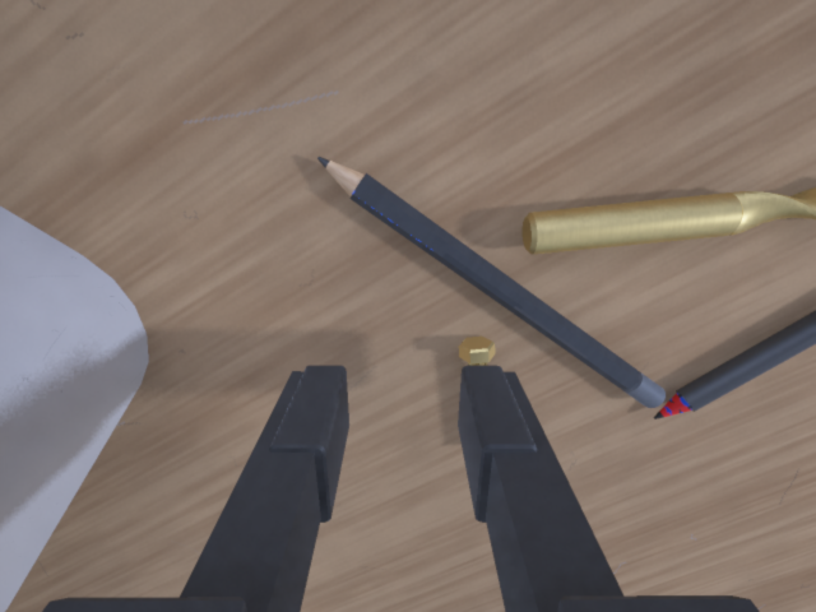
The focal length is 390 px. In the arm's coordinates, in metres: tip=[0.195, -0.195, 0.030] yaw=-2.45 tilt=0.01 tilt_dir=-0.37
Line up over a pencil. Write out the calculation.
Pencil: pixel (492, 282)
Spot straight below the gripper: (404, 356)
Offset right in the image ≈ 0.025 m
Offset up in the image ≈ 0.027 m
Image right, in the arm's axes = (cos(yaw), sin(yaw)) = (cos(-2.45), sin(-2.45)) = (-0.770, -0.638)
Image up, in the arm's axes = (-sin(yaw), cos(yaw)) = (0.638, -0.770)
Move = offset right * image right + offset up * image up = 0.025 * (-0.770, -0.638) + 0.027 * (0.638, -0.770) = (-0.002, -0.037) m
New position = tip + move = (0.195, -0.195) + (-0.002, -0.037) = (0.193, -0.232) m
Length of the move = sqrt((-0.002)^2 + (-0.037)^2) = 0.037 m
Lined up already (within 0.02 m)? 0.037 >= 0.02, so no
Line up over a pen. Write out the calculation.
Pen: pixel (743, 367)
Spot straight below the gripper: (404, 356)
Offset right in the image ≈ 0.103 m
Offset up in the image ≈ 0.000 m
Image right, in the arm's axes = (cos(yaw), sin(yaw)) = (cos(-2.45), sin(-2.45)) = (-0.770, -0.638)
Image up, in the arm's axes = (-sin(yaw), cos(yaw)) = (0.638, -0.770)
Move = offset right * image right + offset up * image up = 0.103 * (-0.770, -0.638) + 0.000 * (0.638, -0.770) = (-0.079, -0.066) m
New position = tip + move = (0.195, -0.195) + (-0.079, -0.066) = (0.116, -0.261) m
Length of the move = sqrt((-0.079)^2 + (-0.066)^2) = 0.103 m
Lined up already (within 0.02 m)? 0.103 >= 0.02, so no
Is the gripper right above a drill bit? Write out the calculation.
Drill bit: pixel (661, 219)
Spot straight below the gripper: (404, 356)
Offset right in the image ≈ 0.064 m
Offset up in the image ≈ 0.044 m
Image right, in the arm's axes = (cos(yaw), sin(yaw)) = (cos(-2.45), sin(-2.45)) = (-0.770, -0.638)
Image up, in the arm's axes = (-sin(yaw), cos(yaw)) = (0.638, -0.770)
Move = offset right * image right + offset up * image up = 0.064 * (-0.770, -0.638) + 0.044 * (0.638, -0.770) = (-0.021, -0.075) m
New position = tip + move = (0.195, -0.195) + (-0.021, -0.075) = (0.174, -0.270) m
Length of the move = sqrt((-0.021)^2 + (-0.075)^2) = 0.078 m
Lined up (within 0.02 m)? 0.078 >= 0.02, so no
